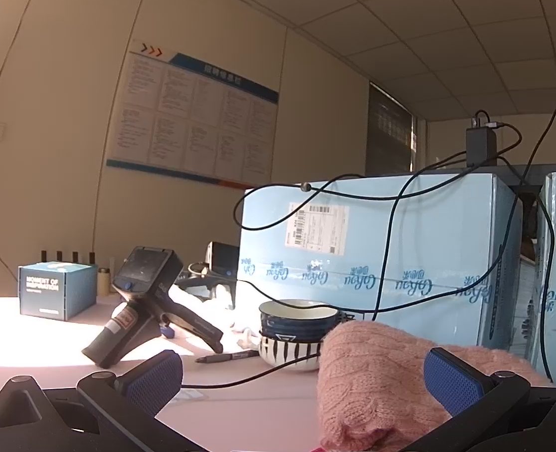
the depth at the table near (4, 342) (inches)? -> The table near (4, 342) sits about 16.6in away.
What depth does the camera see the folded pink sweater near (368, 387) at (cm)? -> Roughly 23.8cm from the viewpoint.
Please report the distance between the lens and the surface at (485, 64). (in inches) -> About 106.8in from the camera.
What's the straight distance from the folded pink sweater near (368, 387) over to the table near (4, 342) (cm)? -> About 51.0cm apart.
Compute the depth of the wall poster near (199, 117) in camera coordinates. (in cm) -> I'd say 223.7cm.
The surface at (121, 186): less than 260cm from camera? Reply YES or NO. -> YES
